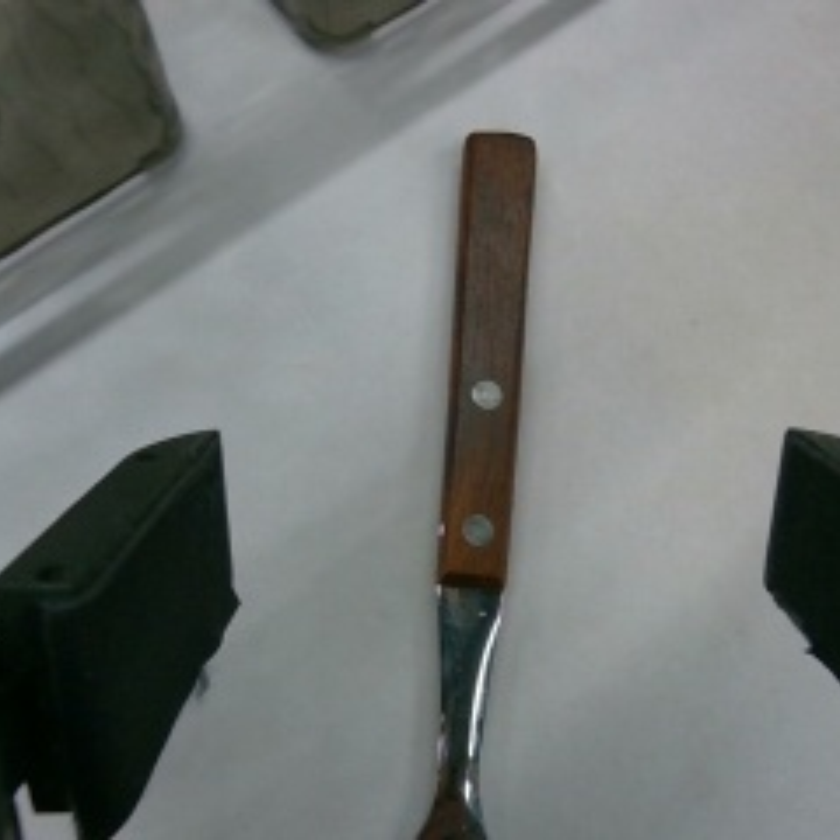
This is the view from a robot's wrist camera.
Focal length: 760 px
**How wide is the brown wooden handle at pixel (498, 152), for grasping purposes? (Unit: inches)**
0.5in

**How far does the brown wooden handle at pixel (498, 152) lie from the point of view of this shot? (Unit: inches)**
6.5in

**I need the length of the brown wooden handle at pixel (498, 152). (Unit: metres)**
0.096m

